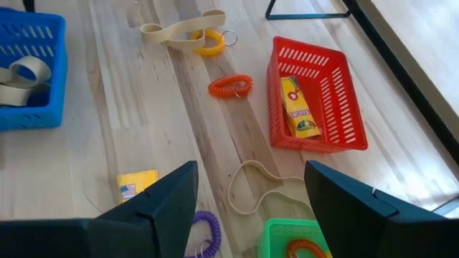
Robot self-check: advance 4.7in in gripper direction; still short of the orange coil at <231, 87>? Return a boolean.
True

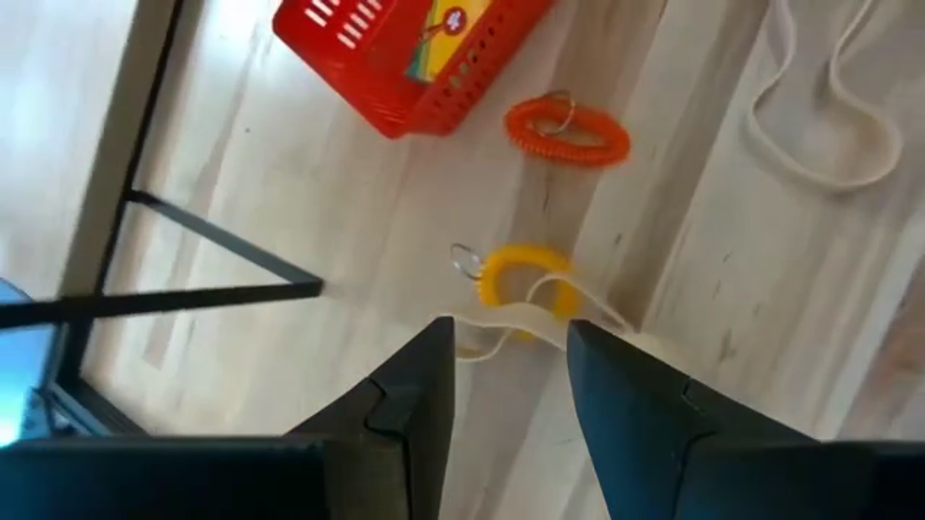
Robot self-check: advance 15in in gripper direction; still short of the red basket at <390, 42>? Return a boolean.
False

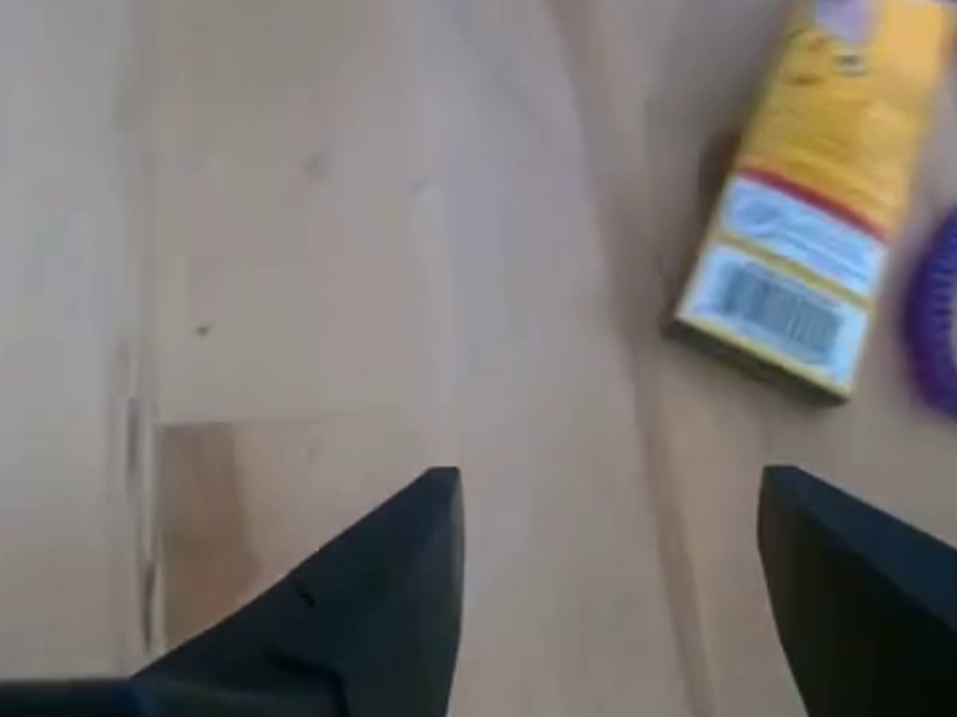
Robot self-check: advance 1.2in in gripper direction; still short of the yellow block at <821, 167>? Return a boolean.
True

